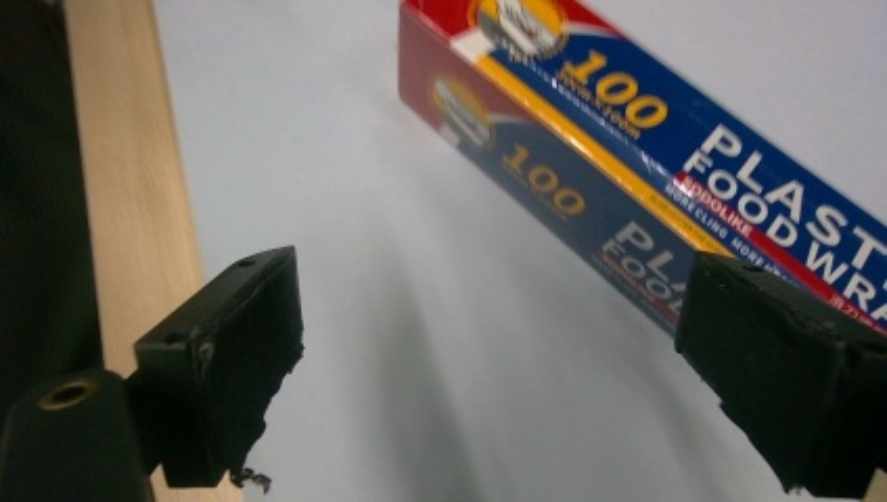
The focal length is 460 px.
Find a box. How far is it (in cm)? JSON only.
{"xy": [651, 180], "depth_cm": 14.2}
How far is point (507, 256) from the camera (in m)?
0.19
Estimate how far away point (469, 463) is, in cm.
16.0
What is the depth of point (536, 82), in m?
0.15
